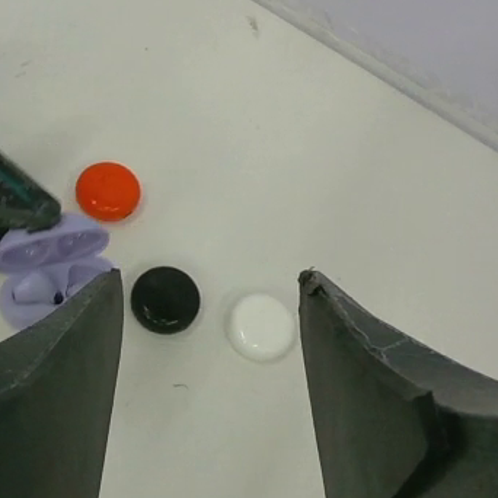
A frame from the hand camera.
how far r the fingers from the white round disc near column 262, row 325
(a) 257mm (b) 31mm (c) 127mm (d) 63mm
(a) 257mm

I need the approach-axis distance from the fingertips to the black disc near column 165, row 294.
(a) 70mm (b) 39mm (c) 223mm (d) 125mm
(d) 125mm

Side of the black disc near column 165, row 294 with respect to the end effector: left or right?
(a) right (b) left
(b) left

